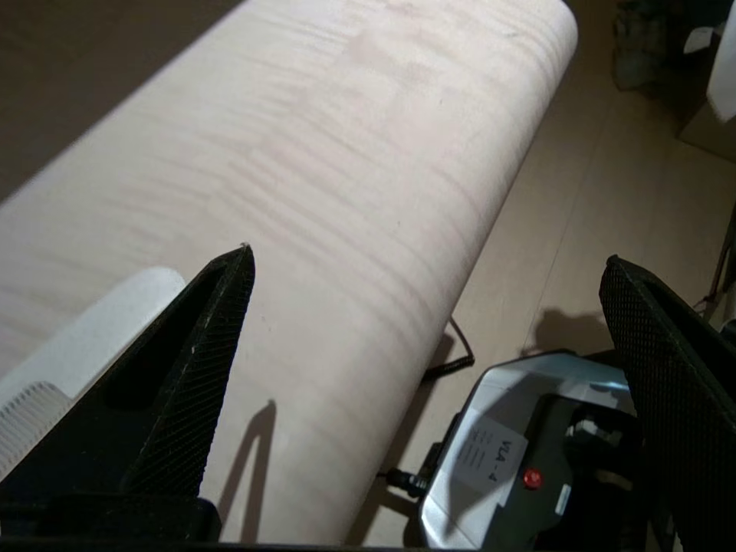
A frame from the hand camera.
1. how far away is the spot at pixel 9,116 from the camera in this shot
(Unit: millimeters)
254 mm.
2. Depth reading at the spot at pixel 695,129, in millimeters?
1409 mm.
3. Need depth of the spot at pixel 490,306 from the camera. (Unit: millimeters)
1112 mm.
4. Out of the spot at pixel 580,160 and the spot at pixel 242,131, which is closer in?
The spot at pixel 242,131.
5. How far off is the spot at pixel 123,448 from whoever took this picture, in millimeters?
71 mm.
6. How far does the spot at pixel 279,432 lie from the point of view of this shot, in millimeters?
194 mm.
